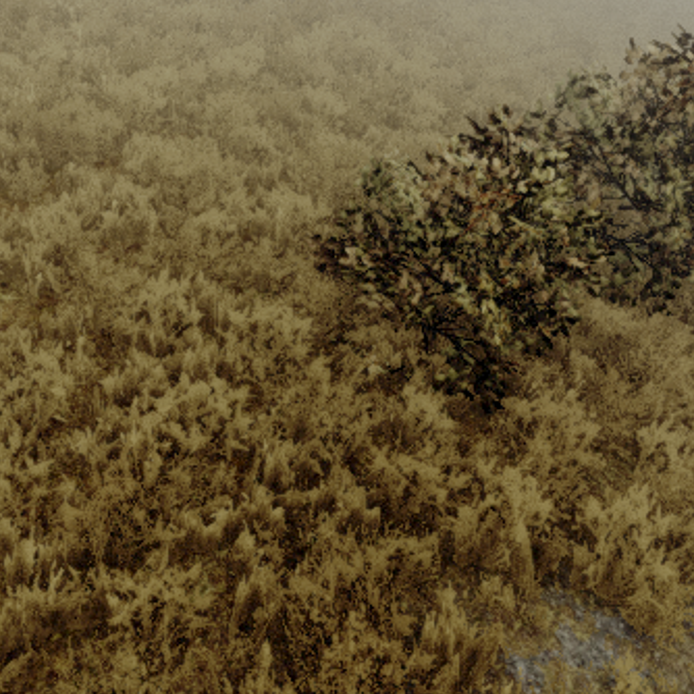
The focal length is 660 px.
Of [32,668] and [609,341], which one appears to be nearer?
[32,668]

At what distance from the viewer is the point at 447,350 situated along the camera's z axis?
5.25 m

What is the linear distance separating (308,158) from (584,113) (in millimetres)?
3114

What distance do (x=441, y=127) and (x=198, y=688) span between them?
8.13 m

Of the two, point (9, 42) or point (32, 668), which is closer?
point (32, 668)

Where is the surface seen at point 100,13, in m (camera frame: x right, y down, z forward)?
(-3.65, -4.96, 9.36)

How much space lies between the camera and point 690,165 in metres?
6.12

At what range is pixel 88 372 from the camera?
15.7 ft

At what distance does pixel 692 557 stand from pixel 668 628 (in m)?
0.63

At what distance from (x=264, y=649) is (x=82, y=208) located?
13.6 feet

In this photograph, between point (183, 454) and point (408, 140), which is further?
point (408, 140)

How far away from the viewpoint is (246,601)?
3794 mm

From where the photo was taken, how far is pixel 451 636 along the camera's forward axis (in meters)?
3.66

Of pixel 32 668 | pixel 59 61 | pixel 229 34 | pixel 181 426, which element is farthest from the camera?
pixel 229 34

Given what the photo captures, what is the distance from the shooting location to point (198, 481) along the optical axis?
442cm

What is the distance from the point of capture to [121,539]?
3.94m

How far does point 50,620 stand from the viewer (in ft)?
11.7

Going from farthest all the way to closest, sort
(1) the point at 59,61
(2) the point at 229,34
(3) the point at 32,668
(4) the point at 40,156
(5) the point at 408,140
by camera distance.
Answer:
(2) the point at 229,34, (5) the point at 408,140, (1) the point at 59,61, (4) the point at 40,156, (3) the point at 32,668

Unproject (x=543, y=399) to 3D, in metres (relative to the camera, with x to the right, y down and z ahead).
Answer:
(1.49, 0.37, 5.11)

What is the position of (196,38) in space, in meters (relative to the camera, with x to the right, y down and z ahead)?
(-2.20, -4.53, 9.25)

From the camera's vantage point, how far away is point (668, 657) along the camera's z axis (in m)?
4.27

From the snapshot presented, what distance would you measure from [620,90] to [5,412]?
6588 millimetres

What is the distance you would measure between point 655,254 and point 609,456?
3.42 m
